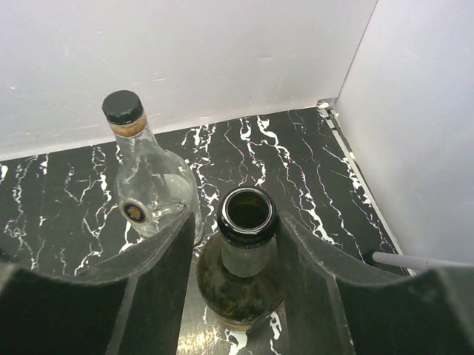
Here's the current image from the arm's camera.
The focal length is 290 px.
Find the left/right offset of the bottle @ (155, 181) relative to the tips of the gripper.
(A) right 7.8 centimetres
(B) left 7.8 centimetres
B

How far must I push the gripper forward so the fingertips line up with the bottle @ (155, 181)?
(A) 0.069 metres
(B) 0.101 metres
B

